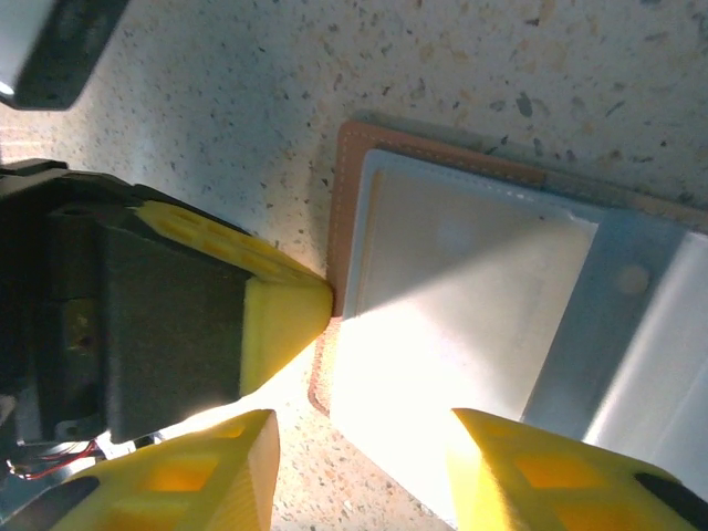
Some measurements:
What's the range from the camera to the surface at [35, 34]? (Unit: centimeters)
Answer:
8.6 cm
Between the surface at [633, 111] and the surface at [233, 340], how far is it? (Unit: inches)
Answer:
4.0 in
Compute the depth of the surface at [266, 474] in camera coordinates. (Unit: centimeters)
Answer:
8.3 cm
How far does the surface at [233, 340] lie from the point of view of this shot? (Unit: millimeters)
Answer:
112 mm
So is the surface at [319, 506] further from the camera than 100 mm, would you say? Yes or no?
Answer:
yes
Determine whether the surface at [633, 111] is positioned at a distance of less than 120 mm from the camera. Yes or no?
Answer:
yes
